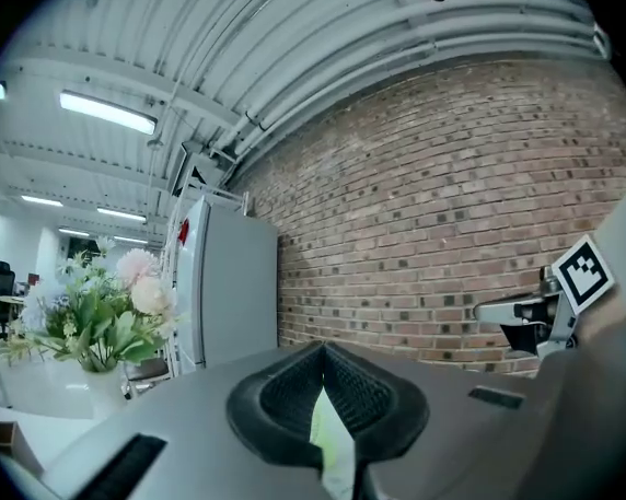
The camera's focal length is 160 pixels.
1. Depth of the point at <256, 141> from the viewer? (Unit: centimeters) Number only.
150.3
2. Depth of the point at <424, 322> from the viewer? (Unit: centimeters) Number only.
58.3
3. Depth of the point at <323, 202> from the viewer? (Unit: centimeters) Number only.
104.2
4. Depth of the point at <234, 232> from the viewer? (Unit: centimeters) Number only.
92.0
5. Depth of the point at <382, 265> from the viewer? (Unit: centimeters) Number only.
74.6
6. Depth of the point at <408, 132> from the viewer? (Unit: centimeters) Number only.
73.7
